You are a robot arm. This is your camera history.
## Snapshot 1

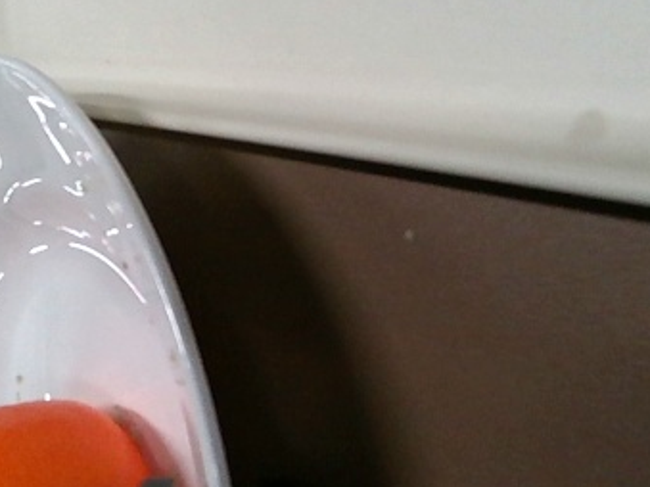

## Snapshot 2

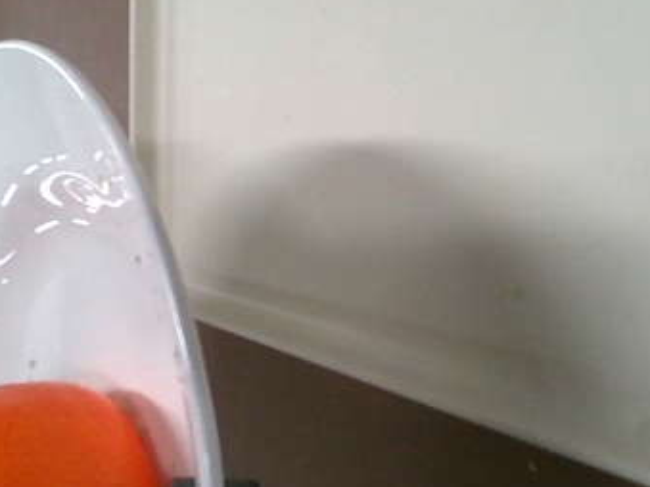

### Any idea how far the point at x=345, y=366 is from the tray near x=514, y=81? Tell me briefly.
They're about 10.3 centimeters apart.

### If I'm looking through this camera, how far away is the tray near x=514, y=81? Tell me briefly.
19.0 centimeters, roughly.

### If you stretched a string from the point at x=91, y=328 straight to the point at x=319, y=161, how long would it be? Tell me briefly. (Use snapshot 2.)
I get 9.2 centimeters.

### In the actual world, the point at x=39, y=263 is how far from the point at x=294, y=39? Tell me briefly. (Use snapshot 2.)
It comes to 11.3 centimeters.

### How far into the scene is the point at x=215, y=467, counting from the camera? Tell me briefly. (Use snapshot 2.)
I'd say 11.7 centimeters.

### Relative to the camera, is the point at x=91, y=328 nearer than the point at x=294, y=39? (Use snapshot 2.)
yes

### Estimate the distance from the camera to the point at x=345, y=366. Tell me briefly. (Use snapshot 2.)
23.9 centimeters, roughly.

